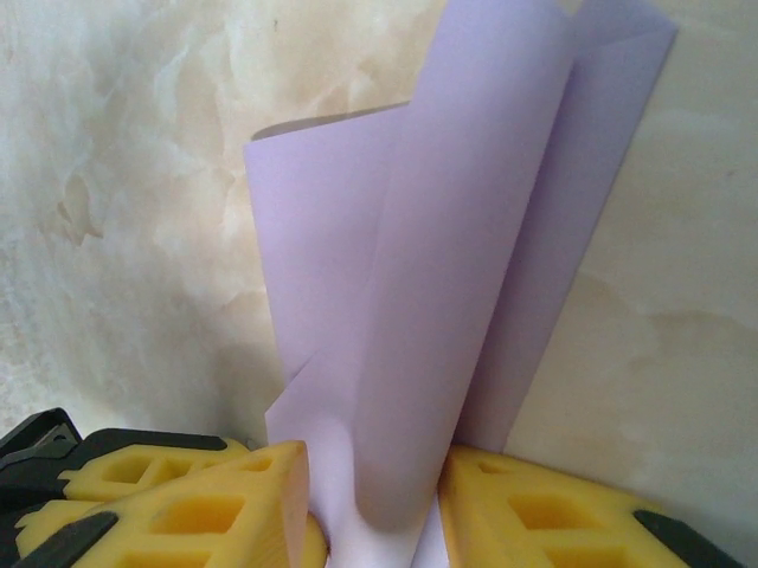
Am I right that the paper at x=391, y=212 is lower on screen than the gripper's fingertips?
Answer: no
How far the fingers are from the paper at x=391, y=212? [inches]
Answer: 2.1 in
